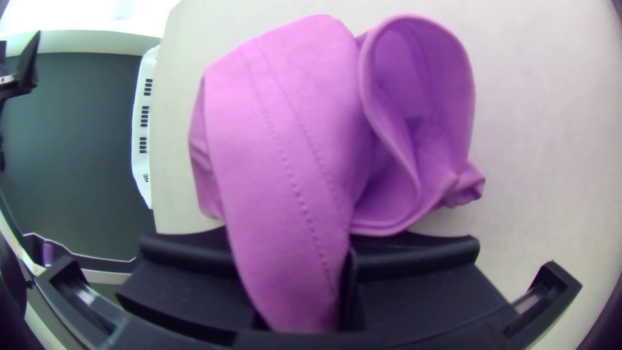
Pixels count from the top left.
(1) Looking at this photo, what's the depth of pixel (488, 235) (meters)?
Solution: From where the picture was taken, pixel (488, 235) is about 0.102m away.
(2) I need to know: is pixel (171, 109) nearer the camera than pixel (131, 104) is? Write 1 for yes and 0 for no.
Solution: 1
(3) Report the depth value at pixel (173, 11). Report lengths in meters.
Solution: The camera sees pixel (173, 11) at a depth of 0.436m.
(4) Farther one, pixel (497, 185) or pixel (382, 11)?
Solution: Between pixel (497, 185) and pixel (382, 11), the object deeper in the scene is pixel (382, 11).
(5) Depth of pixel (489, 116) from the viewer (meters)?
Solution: From the viewpoint of this photo, pixel (489, 116) is 0.103m away.
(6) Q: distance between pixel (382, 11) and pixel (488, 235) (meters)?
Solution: Pixel (382, 11) and pixel (488, 235) sit about 0.175m from each other.
